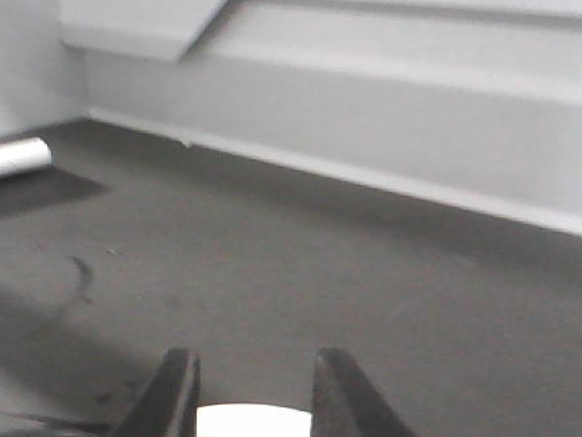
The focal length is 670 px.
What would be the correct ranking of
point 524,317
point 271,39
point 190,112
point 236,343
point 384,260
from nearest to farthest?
1. point 236,343
2. point 524,317
3. point 384,260
4. point 271,39
5. point 190,112

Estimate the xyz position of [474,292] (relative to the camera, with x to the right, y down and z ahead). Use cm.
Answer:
(17.5, 7.0, 64.7)

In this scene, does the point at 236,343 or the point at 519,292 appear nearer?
the point at 236,343

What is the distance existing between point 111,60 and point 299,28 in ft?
1.290

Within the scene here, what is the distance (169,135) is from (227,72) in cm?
17.3

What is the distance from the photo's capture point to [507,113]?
2.629 feet

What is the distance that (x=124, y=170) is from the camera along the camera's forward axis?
94.8 cm

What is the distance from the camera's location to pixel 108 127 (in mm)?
1175

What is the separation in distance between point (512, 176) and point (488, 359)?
13.34 inches

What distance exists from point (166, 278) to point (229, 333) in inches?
4.62

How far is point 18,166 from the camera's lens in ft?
2.903

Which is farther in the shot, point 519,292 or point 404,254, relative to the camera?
point 404,254

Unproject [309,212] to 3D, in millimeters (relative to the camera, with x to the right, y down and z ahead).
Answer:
(22, -7, 821)

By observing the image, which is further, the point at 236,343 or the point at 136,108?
the point at 136,108

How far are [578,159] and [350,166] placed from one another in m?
0.291

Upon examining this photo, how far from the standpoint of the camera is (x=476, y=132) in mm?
828

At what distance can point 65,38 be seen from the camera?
3.799ft

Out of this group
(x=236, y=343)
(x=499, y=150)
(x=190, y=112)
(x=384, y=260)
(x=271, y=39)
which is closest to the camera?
(x=236, y=343)

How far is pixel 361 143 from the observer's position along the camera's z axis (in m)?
0.920

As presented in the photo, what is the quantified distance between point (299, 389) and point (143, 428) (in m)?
0.413

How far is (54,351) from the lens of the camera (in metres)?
0.514

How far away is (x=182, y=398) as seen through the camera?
0.314 feet

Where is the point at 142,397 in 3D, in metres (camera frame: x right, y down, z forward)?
(-0.021, 0.026, 0.094)
